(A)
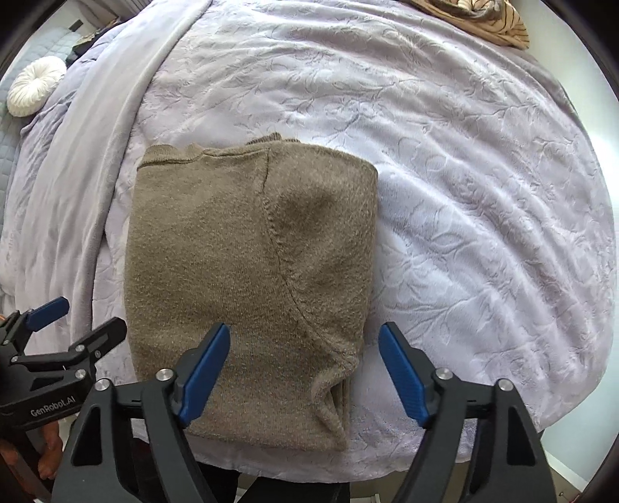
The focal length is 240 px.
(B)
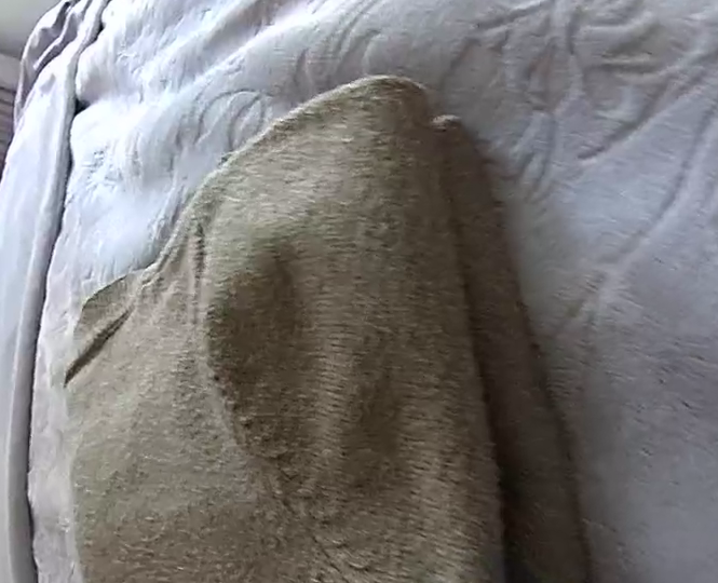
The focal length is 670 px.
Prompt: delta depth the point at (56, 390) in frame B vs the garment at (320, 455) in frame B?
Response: The gap is 38.5 cm.

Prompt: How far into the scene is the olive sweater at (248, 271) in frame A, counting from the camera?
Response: Approximately 17.9 cm.

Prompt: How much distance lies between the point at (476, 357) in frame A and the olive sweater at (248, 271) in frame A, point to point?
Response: Looks like 22.1 cm.

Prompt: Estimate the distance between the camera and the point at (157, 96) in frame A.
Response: About 28.3 cm from the camera.

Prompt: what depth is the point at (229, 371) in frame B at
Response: It's 20.3 cm away.

